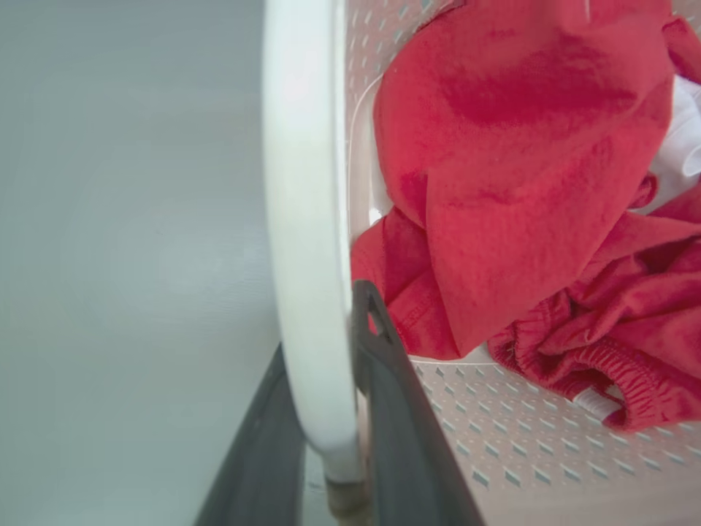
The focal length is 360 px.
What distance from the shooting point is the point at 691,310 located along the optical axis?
0.138 m

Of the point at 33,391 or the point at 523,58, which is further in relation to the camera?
the point at 33,391

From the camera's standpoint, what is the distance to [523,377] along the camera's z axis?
0.573 ft

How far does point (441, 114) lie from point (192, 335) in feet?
0.628

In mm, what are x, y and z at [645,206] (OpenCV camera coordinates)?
(126, -24, 153)

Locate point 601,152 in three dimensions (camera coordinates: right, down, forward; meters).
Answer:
(0.090, -0.040, 0.130)

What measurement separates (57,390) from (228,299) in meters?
0.122

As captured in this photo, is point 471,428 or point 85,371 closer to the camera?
point 471,428

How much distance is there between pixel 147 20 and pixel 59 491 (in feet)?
0.983

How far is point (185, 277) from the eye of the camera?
223 mm

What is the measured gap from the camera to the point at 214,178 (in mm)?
223

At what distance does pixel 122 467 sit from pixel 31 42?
0.267 m

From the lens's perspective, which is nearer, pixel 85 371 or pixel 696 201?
pixel 696 201

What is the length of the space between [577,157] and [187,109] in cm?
20.9

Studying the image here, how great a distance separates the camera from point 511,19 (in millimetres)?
132

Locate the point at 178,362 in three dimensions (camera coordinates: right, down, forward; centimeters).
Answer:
(-11.1, 6.5, 22.4)

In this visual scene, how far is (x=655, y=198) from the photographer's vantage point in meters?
0.154

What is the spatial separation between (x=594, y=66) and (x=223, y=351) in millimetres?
233

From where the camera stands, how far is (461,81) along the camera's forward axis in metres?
0.145

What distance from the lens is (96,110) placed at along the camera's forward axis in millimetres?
208

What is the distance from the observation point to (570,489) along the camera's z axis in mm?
127
